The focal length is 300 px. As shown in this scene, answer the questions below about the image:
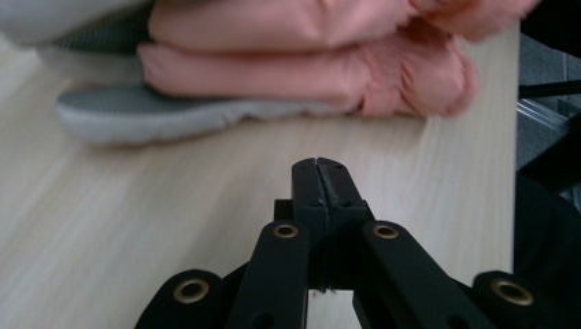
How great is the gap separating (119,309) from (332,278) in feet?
0.288

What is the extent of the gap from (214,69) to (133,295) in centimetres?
10.0

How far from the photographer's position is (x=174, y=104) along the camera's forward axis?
137mm

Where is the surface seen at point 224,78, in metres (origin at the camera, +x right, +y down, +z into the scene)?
(-0.030, -0.039, 0.135)

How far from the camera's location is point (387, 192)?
16.1cm

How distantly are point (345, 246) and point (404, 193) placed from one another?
9.6cm

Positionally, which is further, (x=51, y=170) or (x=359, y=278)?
(x=51, y=170)

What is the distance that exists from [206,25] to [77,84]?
8.3 cm

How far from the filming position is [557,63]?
3.809 feet

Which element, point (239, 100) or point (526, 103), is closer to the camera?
point (239, 100)

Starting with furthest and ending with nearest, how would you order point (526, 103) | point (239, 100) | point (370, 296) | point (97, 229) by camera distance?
1. point (526, 103)
2. point (239, 100)
3. point (97, 229)
4. point (370, 296)

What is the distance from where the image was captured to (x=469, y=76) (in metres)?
0.157

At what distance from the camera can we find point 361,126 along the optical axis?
0.581 feet

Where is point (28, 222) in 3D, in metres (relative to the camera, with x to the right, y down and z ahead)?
(-0.107, 0.024, 0.120)

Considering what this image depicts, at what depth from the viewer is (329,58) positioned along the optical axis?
146 millimetres

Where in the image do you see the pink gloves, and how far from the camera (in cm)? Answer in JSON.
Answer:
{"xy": [308, 67], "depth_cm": 14.4}

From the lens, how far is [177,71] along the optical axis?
0.130 metres

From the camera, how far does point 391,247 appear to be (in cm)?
6.6
